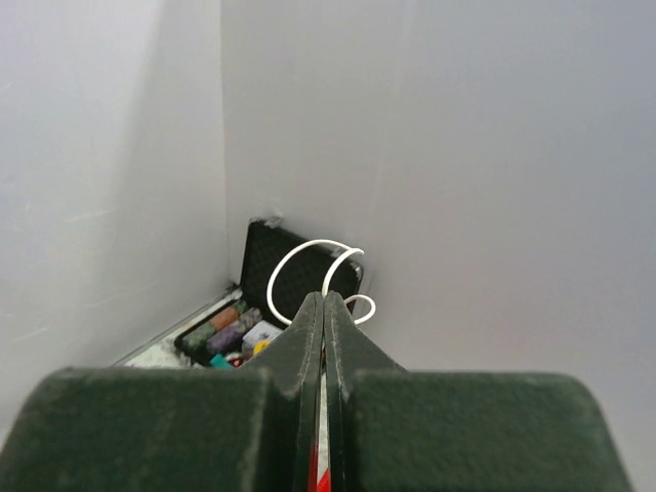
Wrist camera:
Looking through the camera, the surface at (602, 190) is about 56.3 cm away.
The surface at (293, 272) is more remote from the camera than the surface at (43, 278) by 23.5 cm.
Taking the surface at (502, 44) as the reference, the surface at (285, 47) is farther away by 18.2 cm.
